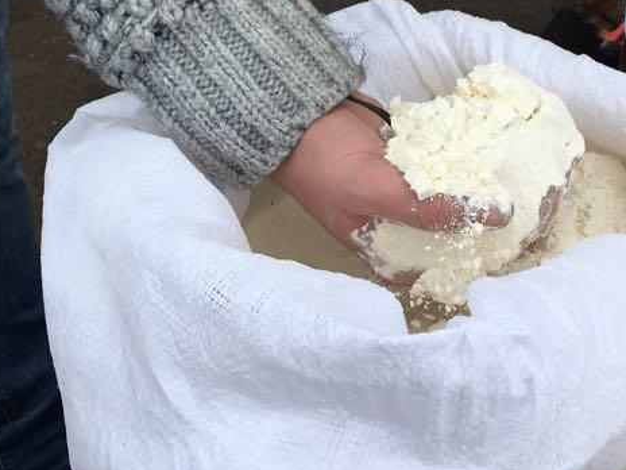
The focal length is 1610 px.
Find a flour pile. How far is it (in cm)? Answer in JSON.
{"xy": [479, 170], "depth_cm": 110.0}
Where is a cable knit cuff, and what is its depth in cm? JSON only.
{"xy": [244, 74], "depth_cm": 108.7}
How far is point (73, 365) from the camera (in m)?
1.08
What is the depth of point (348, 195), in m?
1.11
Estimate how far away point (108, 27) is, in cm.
106.3
